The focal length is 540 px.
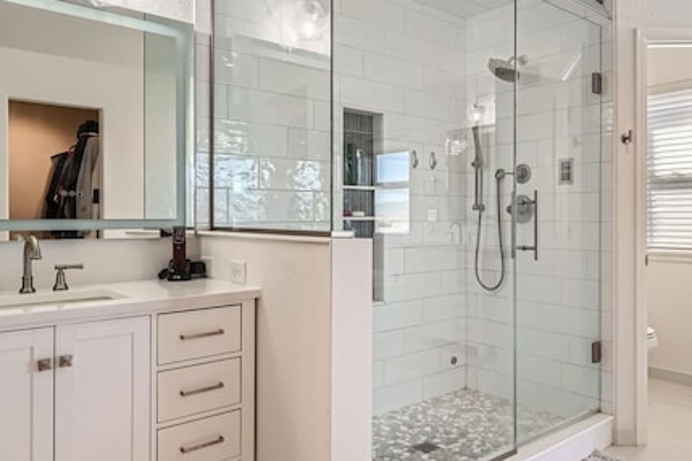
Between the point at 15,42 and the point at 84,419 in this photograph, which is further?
the point at 15,42

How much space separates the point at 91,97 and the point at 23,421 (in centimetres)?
125

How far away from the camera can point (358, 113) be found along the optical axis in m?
2.54

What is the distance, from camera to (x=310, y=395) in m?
1.74

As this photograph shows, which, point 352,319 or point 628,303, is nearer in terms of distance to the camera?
point 352,319

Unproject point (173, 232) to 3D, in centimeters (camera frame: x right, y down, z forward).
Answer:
(-72, 1, 241)

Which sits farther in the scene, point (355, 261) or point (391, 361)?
point (391, 361)

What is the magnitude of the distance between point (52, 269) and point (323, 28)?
1.38 m

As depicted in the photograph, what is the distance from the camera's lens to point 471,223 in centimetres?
278

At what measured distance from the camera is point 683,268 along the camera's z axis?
140 inches

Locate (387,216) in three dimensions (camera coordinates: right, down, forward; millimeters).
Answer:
(217, -70, 2684)

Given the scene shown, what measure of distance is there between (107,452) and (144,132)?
1.27m

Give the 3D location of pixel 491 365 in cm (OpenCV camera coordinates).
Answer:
(77, 71, 278)

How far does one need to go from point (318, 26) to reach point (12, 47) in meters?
1.12

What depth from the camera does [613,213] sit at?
271 centimetres

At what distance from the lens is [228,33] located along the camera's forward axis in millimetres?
2459

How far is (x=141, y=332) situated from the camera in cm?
183

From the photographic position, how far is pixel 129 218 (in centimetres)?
236

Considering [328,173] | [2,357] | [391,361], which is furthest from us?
[391,361]

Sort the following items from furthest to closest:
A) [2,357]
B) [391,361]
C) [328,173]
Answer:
1. [391,361]
2. [328,173]
3. [2,357]

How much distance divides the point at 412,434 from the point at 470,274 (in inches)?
33.3

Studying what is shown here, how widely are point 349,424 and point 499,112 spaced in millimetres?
1812

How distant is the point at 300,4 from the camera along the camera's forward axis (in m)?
2.12
